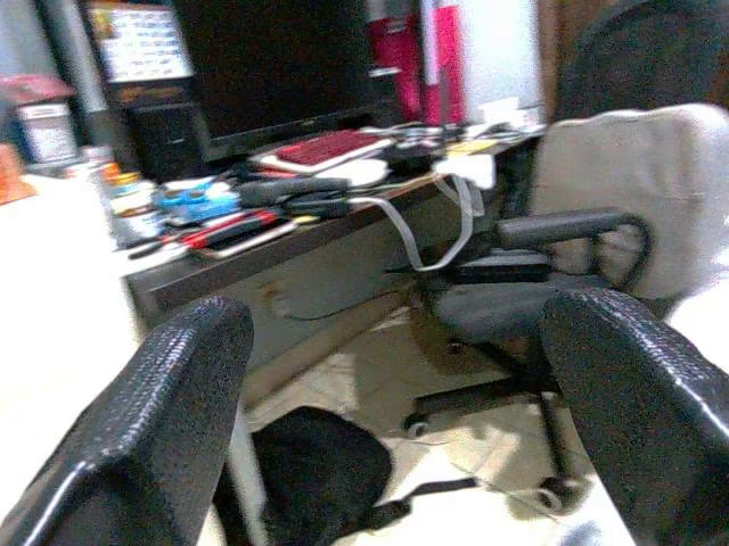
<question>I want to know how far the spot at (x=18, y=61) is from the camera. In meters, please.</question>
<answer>The camera is 0.858 m from the spot at (x=18, y=61).</answer>
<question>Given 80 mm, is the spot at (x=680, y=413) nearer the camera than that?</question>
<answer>yes</answer>
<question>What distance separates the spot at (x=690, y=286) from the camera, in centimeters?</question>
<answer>Roughly 76.4 cm from the viewpoint.</answer>
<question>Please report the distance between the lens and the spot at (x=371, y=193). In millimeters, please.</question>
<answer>It's about 809 mm away.</answer>
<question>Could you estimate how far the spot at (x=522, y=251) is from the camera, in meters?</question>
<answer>1.039 m or so.</answer>
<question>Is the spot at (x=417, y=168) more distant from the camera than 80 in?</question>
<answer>no</answer>
